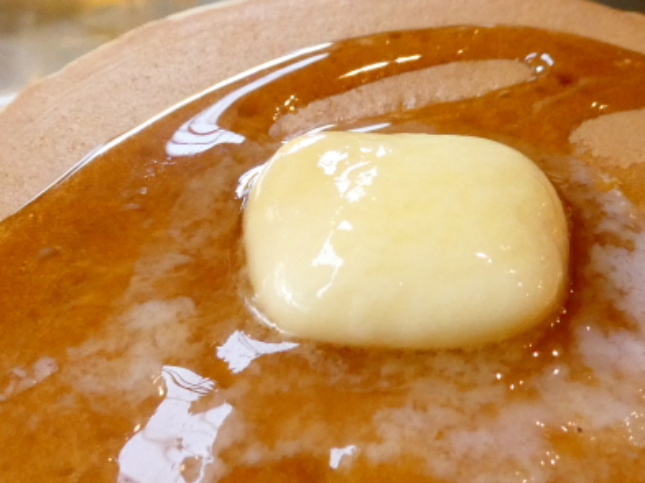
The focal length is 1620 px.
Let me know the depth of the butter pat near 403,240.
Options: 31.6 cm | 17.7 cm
17.7 cm
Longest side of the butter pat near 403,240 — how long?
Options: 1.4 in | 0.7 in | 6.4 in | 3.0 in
1.4 in
